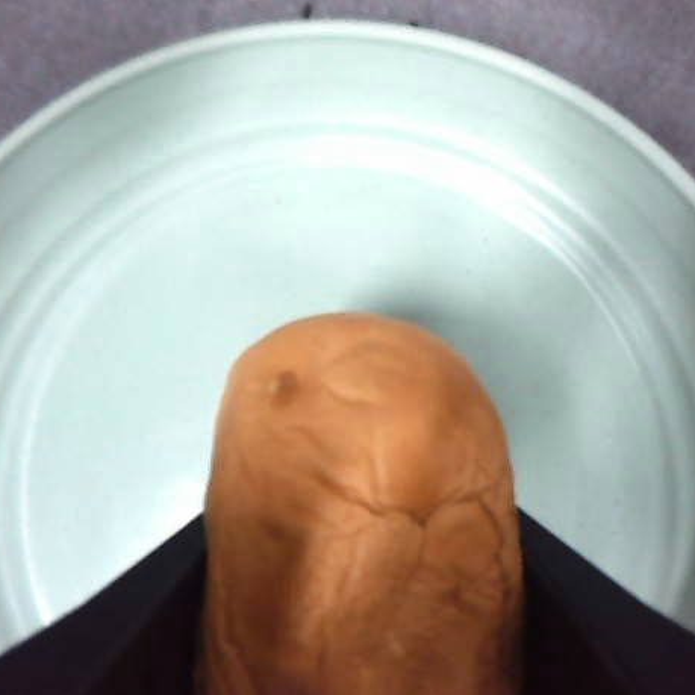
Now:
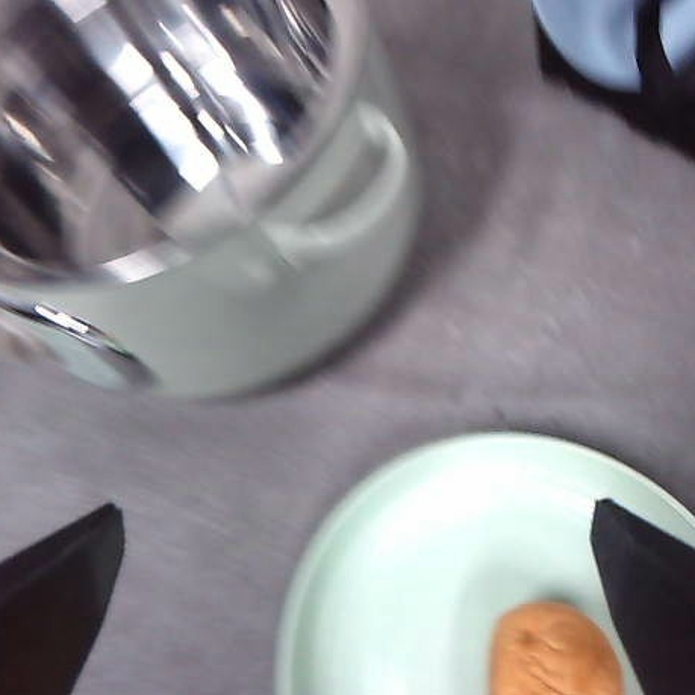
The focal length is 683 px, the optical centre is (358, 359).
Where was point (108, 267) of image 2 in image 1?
out of view
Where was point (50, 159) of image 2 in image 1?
out of view
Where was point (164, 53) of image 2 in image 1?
out of view
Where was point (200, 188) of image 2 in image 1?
out of view
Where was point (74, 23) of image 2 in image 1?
out of view
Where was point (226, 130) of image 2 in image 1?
out of view
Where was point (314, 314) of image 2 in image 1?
out of view
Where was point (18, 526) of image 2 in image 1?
out of view
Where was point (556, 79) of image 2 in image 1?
out of view
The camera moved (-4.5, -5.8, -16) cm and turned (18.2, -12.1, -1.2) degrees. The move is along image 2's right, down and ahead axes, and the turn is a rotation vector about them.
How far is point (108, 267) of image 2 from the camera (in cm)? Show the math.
Same point in image 1: out of view, so can't triangulate
Depth ≈ 28.5 cm
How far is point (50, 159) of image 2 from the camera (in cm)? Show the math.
Same point in image 1: out of view, so can't triangulate
Depth ≈ 38.9 cm
